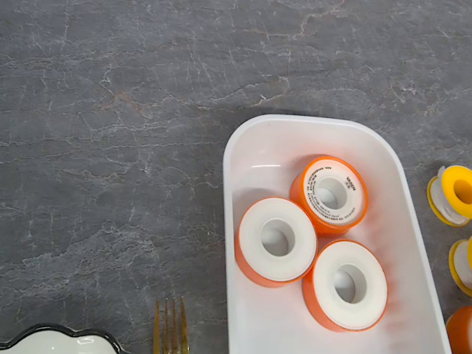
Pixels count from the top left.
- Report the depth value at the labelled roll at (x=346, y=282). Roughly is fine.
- 32cm
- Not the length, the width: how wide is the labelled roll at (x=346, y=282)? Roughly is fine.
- 7cm
